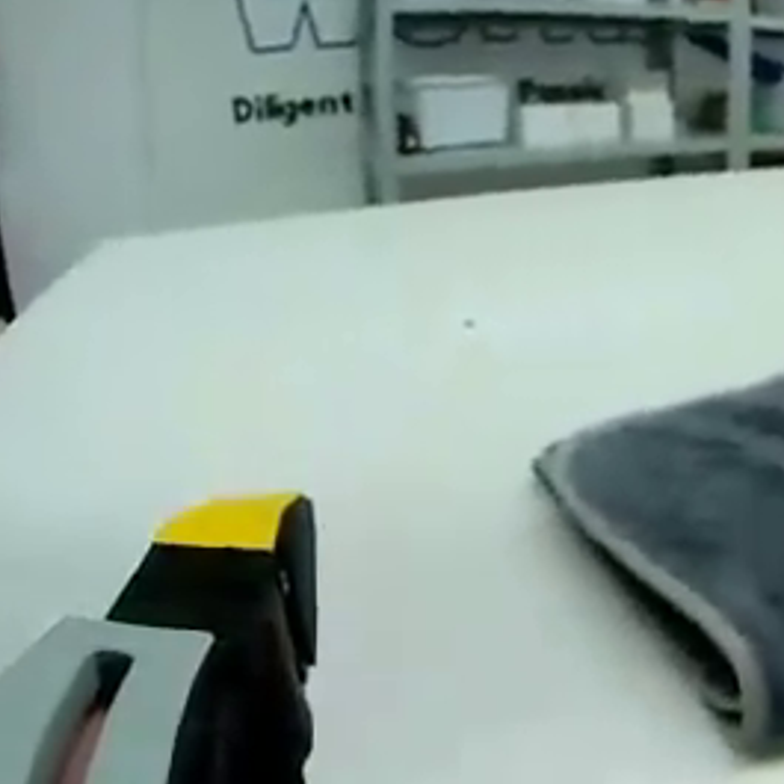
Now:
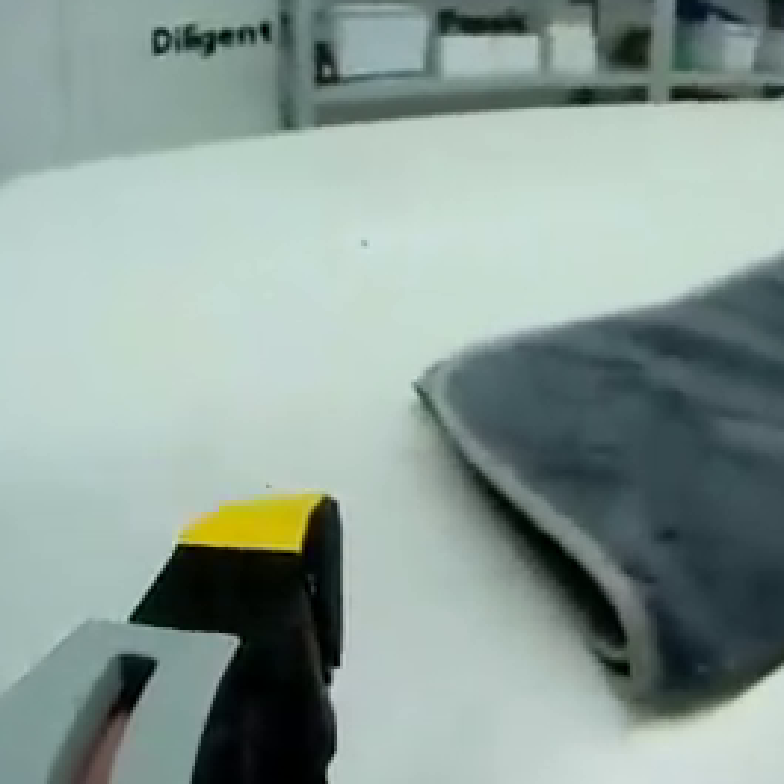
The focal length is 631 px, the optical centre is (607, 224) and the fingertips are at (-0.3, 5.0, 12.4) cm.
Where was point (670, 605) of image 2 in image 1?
[778, 661]
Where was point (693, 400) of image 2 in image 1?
out of view
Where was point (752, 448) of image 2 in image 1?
out of view
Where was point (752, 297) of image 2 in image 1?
out of view
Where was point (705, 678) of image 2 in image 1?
out of view
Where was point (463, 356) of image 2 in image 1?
[580, 437]
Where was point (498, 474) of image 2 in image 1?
[618, 546]
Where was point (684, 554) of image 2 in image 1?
out of view
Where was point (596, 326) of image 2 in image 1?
[697, 409]
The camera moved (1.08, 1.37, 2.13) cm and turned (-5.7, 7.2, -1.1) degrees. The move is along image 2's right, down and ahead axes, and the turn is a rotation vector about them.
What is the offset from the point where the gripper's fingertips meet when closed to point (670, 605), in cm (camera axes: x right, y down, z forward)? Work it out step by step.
In image 1: (778, 661)
Lens distortion: too large to triangulate
Estimated depth ≈ 15.2 cm
Right of the camera ≈ 1.7 cm
Down from the camera ≈ 10.6 cm
Offset = (right, down, depth) - fingertips = (1.7, 10.6, 15.2) - (-0.3, 5.0, 12.4) = (2.0, 5.6, 2.8) cm
Would the fingertips close on that exact spot? no
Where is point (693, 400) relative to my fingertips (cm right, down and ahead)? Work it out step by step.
In image 1: out of view, so can't triangulate
Estimated depth ≈ 24.4 cm
Right of the camera ≈ 3.5 cm
Down from the camera ≈ 7.1 cm
Offset = (right, down, depth) - fingertips = (3.5, 7.1, 24.4) - (-0.3, 5.0, 12.4) = (3.8, 2.1, 12.0) cm
Would the fingertips close on that exact spot? no
